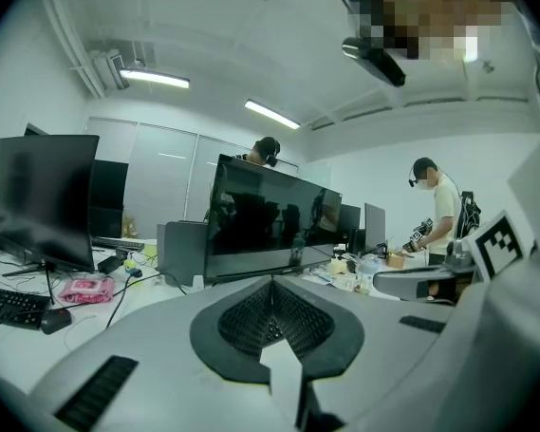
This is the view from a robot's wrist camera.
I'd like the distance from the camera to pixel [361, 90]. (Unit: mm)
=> 1929
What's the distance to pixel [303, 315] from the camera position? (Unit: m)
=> 0.077
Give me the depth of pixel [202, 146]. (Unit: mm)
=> 2544
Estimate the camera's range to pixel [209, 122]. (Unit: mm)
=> 2512
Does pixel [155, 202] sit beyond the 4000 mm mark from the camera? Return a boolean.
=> False
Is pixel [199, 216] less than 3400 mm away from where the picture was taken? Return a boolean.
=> True
